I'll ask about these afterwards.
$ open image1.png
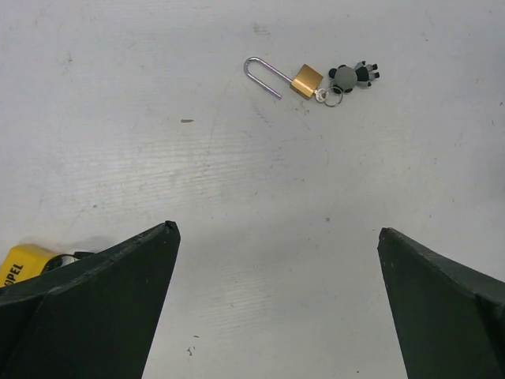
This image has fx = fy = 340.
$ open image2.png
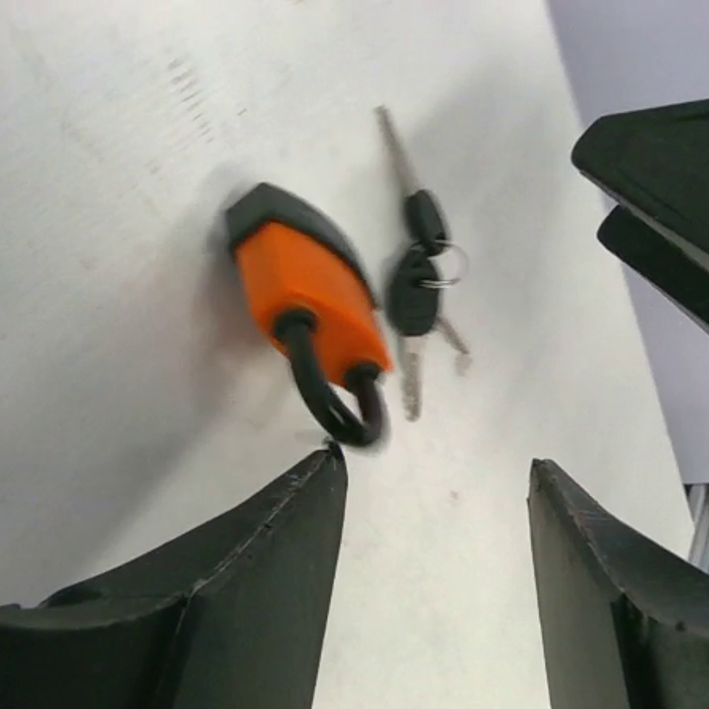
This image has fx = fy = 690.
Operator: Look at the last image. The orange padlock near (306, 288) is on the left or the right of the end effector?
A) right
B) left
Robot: B) left
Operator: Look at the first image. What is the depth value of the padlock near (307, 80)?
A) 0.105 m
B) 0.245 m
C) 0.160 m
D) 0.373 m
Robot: D) 0.373 m
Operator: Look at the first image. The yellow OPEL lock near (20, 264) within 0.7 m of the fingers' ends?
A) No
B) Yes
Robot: B) Yes
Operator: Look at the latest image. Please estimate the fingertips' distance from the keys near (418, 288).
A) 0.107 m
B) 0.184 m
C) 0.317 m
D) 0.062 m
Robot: A) 0.107 m
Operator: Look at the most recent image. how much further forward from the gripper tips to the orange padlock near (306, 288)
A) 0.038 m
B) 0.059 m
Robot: A) 0.038 m
